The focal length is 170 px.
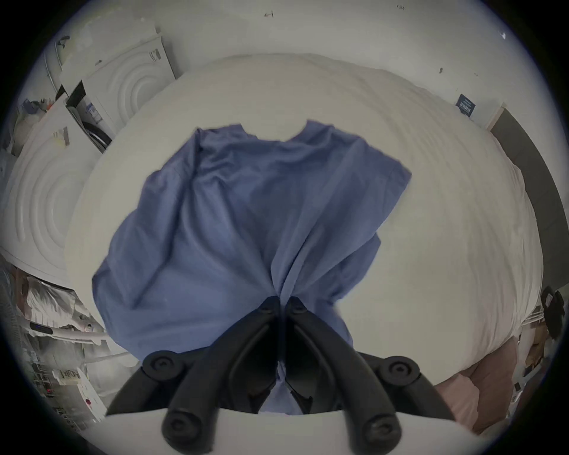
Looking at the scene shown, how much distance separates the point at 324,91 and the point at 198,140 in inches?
12.52

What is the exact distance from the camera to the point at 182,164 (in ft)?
0.708

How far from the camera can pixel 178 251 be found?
0.608ft

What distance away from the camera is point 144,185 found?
20.9 centimetres

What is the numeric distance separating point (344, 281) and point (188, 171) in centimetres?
25.4

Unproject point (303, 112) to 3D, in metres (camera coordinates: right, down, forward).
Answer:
(0.035, -0.222, 0.273)

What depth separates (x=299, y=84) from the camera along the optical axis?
0.332 m

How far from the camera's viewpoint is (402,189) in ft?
0.661

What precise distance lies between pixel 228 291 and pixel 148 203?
0.176m

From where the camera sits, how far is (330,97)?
0.302 m

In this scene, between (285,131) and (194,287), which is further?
(285,131)

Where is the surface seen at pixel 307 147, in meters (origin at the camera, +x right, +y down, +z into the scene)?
(0.031, -0.109, 0.208)

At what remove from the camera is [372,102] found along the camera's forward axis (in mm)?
305

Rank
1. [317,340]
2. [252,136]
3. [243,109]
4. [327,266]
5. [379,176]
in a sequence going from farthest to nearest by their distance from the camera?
1. [243,109]
2. [252,136]
3. [379,176]
4. [327,266]
5. [317,340]

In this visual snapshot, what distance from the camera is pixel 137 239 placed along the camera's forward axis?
6.88 inches

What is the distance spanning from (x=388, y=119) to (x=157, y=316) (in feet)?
1.781

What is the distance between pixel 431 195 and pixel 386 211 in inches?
4.64

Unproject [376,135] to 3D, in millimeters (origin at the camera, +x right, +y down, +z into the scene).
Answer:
(169, -170, 249)

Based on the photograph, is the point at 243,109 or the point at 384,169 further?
the point at 243,109

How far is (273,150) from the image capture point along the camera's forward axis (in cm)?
21.6

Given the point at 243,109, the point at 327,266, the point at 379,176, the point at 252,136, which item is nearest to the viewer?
the point at 327,266

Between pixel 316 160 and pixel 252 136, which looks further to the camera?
pixel 252 136

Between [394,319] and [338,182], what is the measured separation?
182mm
